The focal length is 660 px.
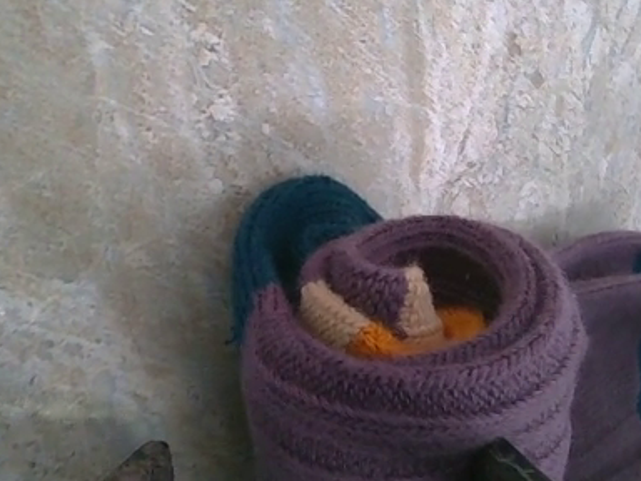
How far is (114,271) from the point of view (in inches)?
3.71

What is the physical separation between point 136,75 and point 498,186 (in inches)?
3.81

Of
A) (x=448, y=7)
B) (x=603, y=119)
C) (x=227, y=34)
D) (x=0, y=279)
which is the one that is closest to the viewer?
(x=0, y=279)

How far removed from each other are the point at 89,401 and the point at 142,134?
0.129 feet

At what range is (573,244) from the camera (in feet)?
0.561

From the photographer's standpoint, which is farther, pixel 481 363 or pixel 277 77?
pixel 277 77

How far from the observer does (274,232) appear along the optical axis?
106 mm

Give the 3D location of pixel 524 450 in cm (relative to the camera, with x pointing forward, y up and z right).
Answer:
(9.2, -2.9, 2.9)

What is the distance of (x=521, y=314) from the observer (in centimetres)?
9.5

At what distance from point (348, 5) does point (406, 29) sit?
0.68 inches

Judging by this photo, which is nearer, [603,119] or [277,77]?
[277,77]

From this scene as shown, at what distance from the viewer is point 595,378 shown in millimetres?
164

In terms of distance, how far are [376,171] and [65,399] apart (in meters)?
0.072

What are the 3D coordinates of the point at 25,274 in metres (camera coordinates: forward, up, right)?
(0.086, -0.005, -0.039)

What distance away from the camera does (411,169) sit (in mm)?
138

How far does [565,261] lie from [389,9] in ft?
0.259

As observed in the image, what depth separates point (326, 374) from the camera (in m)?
0.086

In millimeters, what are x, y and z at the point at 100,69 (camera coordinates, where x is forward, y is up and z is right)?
(92, 24, -31)

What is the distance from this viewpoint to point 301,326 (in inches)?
3.68

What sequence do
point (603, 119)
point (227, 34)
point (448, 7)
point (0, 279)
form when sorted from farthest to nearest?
point (603, 119) → point (448, 7) → point (227, 34) → point (0, 279)

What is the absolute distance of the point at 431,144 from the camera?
0.467 ft

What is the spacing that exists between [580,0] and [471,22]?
2.18 inches
